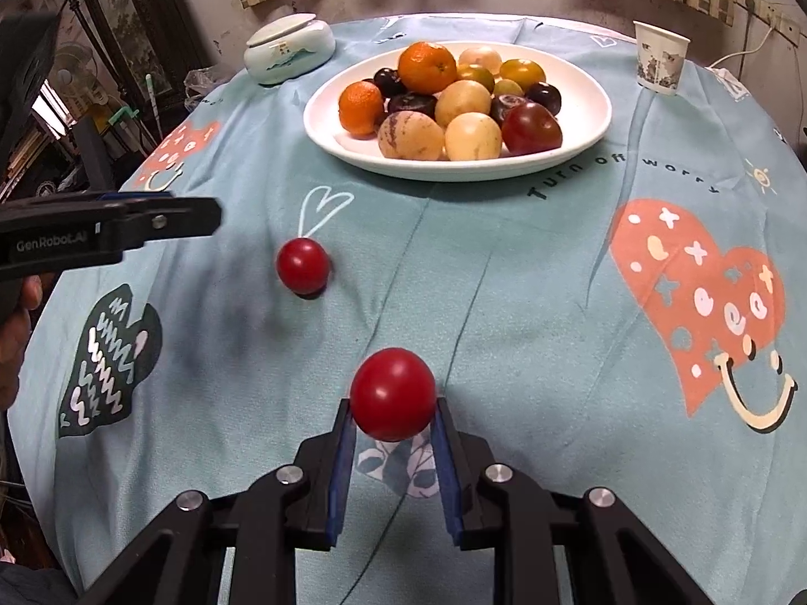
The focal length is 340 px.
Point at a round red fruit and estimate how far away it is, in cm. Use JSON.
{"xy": [392, 390], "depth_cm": 10.5}
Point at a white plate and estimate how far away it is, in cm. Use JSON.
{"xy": [584, 117], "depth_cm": 20.6}
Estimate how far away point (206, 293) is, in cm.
21.2
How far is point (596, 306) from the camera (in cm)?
15.4
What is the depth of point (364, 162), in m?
0.193
